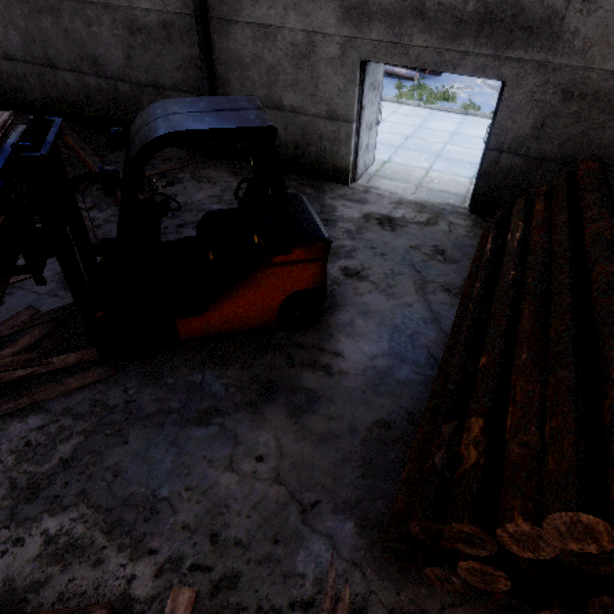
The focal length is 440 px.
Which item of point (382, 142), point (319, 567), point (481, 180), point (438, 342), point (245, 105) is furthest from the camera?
point (382, 142)

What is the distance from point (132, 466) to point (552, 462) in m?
3.37

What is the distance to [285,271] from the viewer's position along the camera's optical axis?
187 inches

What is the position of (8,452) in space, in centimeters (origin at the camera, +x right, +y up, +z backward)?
(-263, -130, -408)

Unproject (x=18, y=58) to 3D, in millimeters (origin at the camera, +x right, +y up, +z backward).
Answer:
(-6440, 5585, -10613)

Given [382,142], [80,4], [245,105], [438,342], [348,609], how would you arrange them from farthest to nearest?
[382,142], [80,4], [438,342], [245,105], [348,609]

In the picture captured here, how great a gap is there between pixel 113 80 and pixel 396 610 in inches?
425

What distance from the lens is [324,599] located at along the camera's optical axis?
307 cm

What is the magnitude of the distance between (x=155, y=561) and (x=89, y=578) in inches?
17.7

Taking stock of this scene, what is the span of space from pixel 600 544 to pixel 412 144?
34.4ft

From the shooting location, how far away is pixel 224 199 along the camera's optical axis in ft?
26.7

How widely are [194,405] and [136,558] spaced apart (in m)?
1.45

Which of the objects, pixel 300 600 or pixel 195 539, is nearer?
pixel 300 600

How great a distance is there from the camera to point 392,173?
960 cm

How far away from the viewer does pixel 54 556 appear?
133 inches

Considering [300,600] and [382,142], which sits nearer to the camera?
[300,600]

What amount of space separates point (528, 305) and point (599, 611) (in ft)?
8.15

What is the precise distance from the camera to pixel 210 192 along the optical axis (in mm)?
8347

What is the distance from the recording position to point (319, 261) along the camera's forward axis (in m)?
4.80

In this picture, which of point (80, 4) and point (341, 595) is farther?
point (80, 4)

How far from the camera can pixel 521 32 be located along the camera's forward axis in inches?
245

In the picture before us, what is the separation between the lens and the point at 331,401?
4.53m

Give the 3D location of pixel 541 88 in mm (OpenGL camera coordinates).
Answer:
(3555, 3274, -6463)
